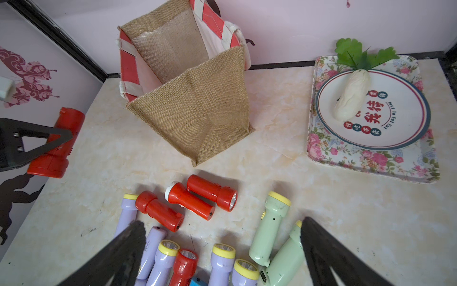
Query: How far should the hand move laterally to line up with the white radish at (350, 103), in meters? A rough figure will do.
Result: Right: 0.27 m
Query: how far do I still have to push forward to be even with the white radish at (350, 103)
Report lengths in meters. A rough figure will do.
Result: 0.28 m
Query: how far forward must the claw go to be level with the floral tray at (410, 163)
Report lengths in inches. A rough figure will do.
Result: 8 in
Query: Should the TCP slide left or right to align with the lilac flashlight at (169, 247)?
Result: Left
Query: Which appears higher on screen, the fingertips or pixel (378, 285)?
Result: The fingertips
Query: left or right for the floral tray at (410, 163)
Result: Right
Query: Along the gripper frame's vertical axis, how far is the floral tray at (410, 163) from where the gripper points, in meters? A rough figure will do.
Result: Down: 0.10 m
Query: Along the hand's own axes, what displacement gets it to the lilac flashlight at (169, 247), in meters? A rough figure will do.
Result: Left: 0.12 m, then down: 0.26 m, then forward: 0.14 m
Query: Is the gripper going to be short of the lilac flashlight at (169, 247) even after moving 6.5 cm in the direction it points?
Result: Yep
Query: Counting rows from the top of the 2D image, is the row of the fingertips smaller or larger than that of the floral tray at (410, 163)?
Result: Larger
